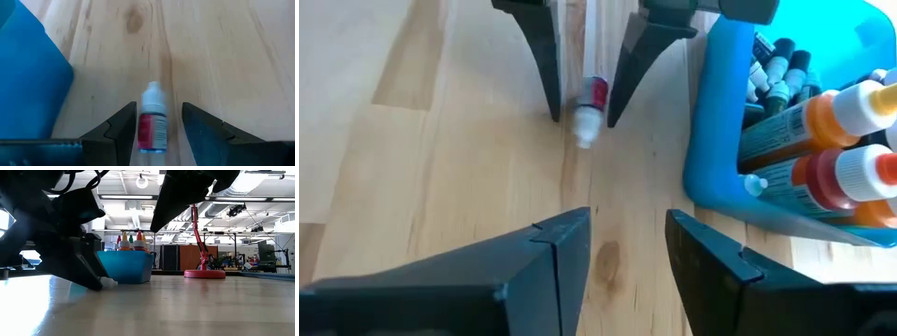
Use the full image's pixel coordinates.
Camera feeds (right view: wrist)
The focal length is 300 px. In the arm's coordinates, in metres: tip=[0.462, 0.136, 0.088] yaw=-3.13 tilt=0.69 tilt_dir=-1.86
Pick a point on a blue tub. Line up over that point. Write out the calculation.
Blue tub: at (720, 113)
Going straight down, the gripper lands at: (586, 237)
Error right in the picture ≈ 0.078 m
Error up in the picture ≈ 0.077 m
Picture right, in the arm's axes = (cos(yaw), sin(yaw)) = (cos(-3.13), sin(-3.13)) = (-1.000, -0.012)
Picture up, in the arm's axes = (-sin(yaw), cos(yaw)) = (0.012, -1.000)
Move = error right * picture right + error up * picture up = 0.078 * (-1.000, -0.012) + 0.077 * (0.012, -1.000) = (-0.077, -0.078) m
New position = tip + move = (0.462, 0.136) + (-0.077, -0.078) = (0.385, 0.058) m
Length of the move = sqrt((-0.077)^2 + (-0.078)^2) = 0.110 m
Already lined up (within 0.02 m)? 0.110 >= 0.02, so no
